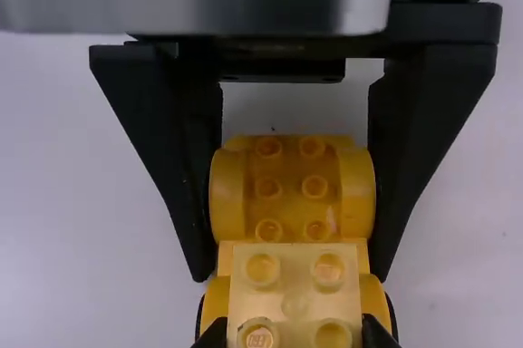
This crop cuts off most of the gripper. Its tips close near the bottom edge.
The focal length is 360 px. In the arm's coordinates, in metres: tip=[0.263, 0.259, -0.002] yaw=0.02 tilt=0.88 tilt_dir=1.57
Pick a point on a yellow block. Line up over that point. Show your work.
Yellow block: at (295, 345)
Spot straight below the gripper: (293, 335)
Offset right in the picture ~ 0.000 m
Offset up in the picture ~ -0.004 m
Picture right, in the arm's axes = (cos(yaw), sin(yaw)) = (cos(0.02), sin(0.02)) = (1.000, 0.020)
Picture up, in the arm's axes = (-sin(yaw), cos(yaw)) = (-0.020, 1.000)
Move = offset right * picture right + offset up * picture up = 0.000 * (1.000, 0.020) + (-0.004) * (-0.020, 1.000) = (0.000, -0.004) m
Goal = tip + move = (0.263, 0.259) + (0.000, -0.004) = (0.263, 0.255) m
Length of the move = sqrt(0.000**2 + (-0.004)**2) = 0.004 m
Lined up already (within 0.02 m)? 0.004 < 0.02, so yes
